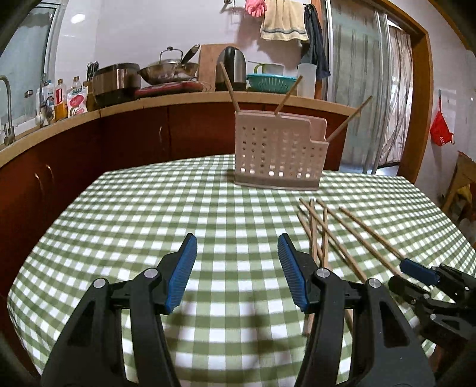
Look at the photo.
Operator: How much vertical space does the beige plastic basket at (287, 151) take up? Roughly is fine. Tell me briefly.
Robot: As it sits, the beige plastic basket at (287, 151) is 14 centimetres tall.
